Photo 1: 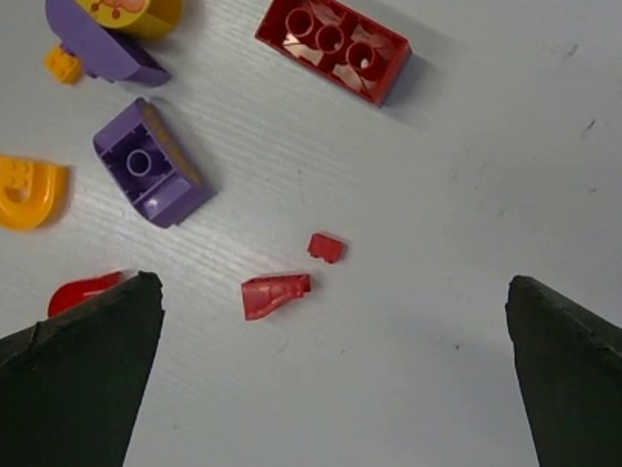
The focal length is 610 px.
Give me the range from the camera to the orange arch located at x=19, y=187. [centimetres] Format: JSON {"estimate_cm": 34.5}
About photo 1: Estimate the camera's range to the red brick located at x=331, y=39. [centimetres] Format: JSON {"estimate_cm": 27.6}
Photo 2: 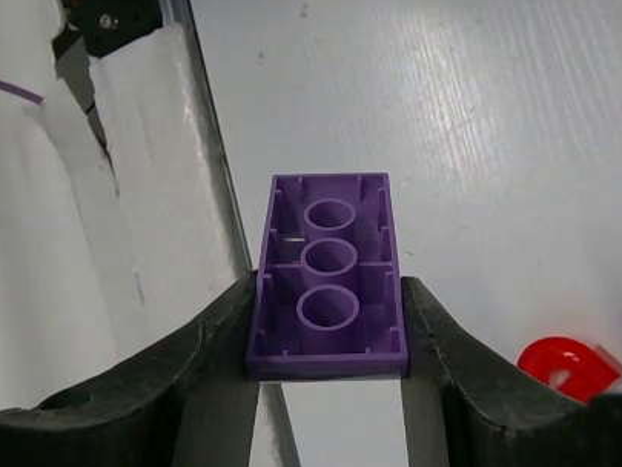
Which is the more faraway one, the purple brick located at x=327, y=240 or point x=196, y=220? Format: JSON {"estimate": "point x=196, y=220"}
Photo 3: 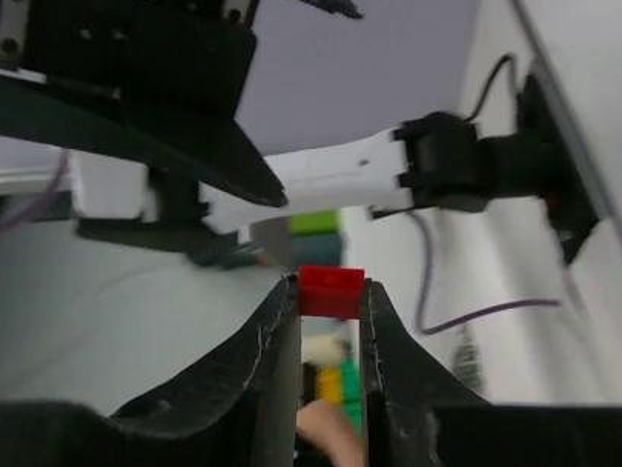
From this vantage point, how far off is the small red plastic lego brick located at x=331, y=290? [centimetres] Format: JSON {"estimate_cm": 14.1}
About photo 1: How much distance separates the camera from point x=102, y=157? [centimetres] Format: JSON {"estimate_cm": 31.0}
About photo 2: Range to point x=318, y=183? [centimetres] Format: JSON {"estimate_cm": 16.0}
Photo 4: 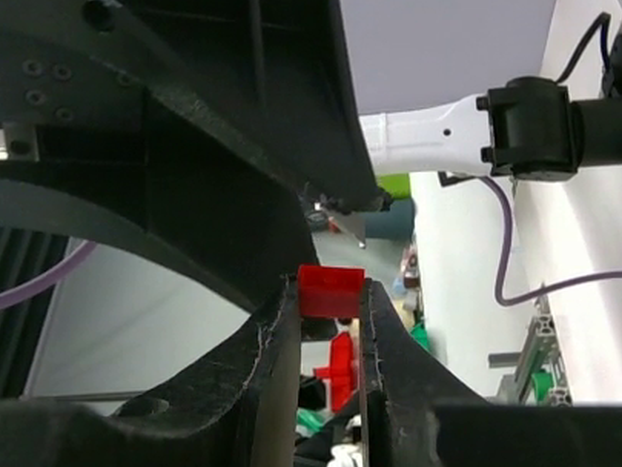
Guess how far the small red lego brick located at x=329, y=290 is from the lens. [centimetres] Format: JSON {"estimate_cm": 14.0}
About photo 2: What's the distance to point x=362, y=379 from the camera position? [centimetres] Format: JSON {"estimate_cm": 12.1}
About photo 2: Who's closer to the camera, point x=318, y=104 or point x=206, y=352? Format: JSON {"estimate": "point x=206, y=352"}
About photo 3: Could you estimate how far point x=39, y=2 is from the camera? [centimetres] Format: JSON {"estimate_cm": 22.1}
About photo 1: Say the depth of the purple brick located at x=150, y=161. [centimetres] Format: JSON {"estimate_cm": 30.5}
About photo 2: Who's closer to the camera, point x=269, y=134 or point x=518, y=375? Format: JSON {"estimate": "point x=518, y=375"}
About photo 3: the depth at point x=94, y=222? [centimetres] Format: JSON {"estimate_cm": 54.7}
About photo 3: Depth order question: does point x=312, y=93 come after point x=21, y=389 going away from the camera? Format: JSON {"estimate": false}
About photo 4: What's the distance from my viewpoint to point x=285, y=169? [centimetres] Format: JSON {"estimate_cm": 13.4}
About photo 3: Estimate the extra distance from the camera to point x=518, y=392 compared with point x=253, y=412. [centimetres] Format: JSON {"estimate_cm": 69.0}
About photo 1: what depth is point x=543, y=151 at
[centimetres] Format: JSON {"estimate_cm": 27.8}
